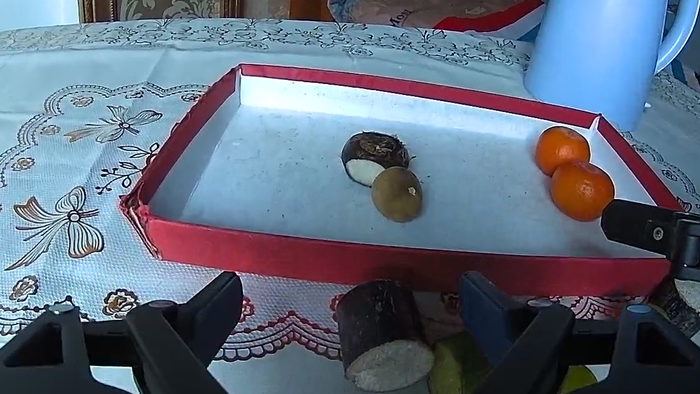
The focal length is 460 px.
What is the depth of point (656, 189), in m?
0.274
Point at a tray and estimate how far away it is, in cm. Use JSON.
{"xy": [249, 189], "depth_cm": 26.6}
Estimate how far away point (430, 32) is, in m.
0.647
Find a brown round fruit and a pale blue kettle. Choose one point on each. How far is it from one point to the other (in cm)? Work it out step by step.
Brown round fruit: pixel (398, 195), depth ≈ 24.6 cm
Pale blue kettle: pixel (600, 46), depth ≈ 40.9 cm
Difference across the image ≈ 27.2 cm
Depth difference = 40.9 - 24.6 = 16.3 cm
Total distance = √(difference across the image² + depth difference²) = √(27.2² + 16.3²) = 31.7 cm
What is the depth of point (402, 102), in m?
0.359
